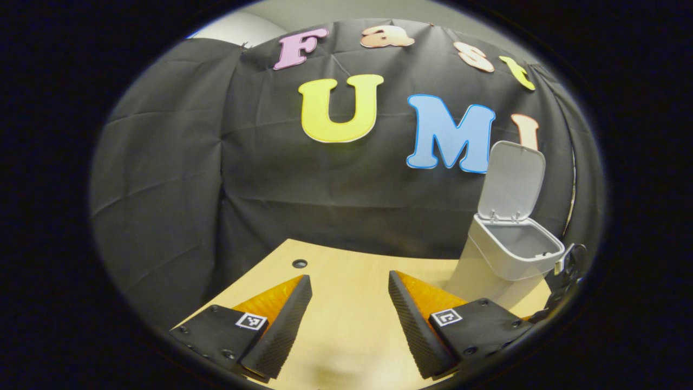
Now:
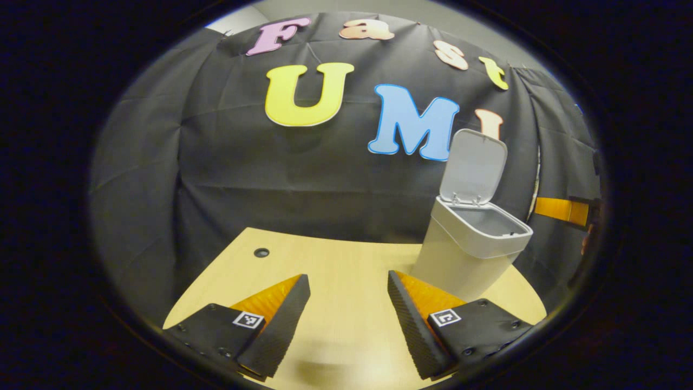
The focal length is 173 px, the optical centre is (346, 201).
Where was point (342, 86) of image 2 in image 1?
[375, 99]
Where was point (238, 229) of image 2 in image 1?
[279, 241]
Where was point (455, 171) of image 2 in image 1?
[493, 187]
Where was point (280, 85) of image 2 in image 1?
[314, 101]
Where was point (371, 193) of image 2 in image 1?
[411, 208]
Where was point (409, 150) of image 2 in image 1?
[449, 164]
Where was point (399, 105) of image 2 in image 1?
[434, 116]
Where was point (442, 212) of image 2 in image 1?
[477, 230]
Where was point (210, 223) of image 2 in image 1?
[253, 234]
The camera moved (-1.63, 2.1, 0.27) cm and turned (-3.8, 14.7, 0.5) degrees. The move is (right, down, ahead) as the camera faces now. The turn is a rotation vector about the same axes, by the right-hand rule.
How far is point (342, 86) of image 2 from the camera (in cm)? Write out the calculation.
Same point in image 1: (375, 99)
Lens distortion: too large to triangulate
Depth ~ 52.5 cm
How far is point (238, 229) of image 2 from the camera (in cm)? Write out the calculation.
Same point in image 1: (279, 241)
Lens distortion: too large to triangulate
Depth ~ 71.3 cm
